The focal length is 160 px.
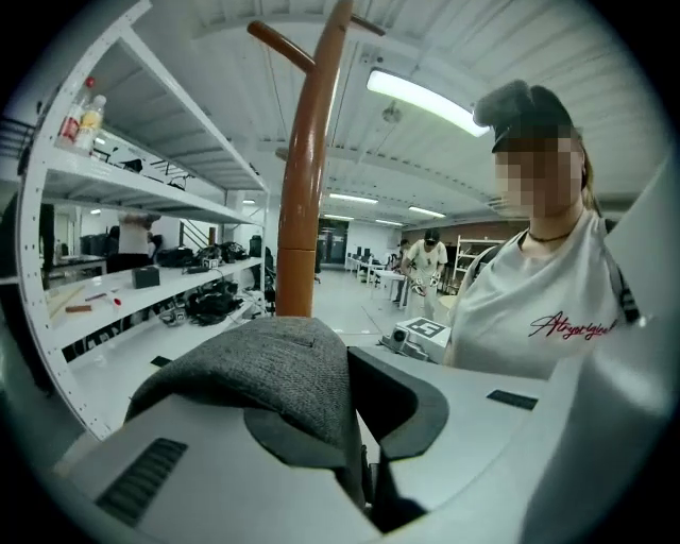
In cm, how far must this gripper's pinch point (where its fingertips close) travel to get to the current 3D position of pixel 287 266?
7.3

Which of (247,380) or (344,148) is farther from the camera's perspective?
(344,148)

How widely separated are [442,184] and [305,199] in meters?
3.69

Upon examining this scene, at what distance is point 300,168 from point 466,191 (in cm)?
420.4

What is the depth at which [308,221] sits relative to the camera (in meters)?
0.11

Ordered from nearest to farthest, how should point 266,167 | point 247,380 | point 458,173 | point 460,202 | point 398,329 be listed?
point 247,380 < point 398,329 < point 458,173 < point 266,167 < point 460,202

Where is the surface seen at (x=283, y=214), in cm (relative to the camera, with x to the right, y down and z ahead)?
(-4.1, -4.1, 10.9)

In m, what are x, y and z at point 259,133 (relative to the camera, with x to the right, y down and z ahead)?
(-1.194, -2.059, 1.818)

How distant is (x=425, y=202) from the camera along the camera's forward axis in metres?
4.16

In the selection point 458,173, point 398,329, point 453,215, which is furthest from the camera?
point 453,215

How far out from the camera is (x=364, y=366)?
82mm

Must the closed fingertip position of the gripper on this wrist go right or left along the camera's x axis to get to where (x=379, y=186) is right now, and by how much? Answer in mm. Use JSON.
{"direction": "right", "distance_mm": 981}

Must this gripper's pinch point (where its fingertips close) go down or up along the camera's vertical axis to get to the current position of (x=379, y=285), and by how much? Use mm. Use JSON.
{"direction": "down", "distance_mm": 384}

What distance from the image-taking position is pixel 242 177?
1.30 meters

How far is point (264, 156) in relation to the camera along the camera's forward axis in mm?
2375

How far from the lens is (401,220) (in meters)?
4.80

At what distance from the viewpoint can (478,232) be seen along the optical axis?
12.589 feet

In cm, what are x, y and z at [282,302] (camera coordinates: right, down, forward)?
(-4.4, 2.4, 11.6)

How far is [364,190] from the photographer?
4.09 metres

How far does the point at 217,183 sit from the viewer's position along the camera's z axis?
1.40 m

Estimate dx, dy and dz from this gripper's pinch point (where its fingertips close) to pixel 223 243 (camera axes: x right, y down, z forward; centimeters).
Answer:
(-117.4, -32.6, 129.2)

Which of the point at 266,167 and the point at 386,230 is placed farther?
the point at 386,230

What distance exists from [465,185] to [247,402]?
421.0 centimetres

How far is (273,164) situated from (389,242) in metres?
3.85

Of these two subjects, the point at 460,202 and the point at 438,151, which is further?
the point at 460,202

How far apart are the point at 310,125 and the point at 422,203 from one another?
5.22 meters

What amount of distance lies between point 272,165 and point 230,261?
2.55m
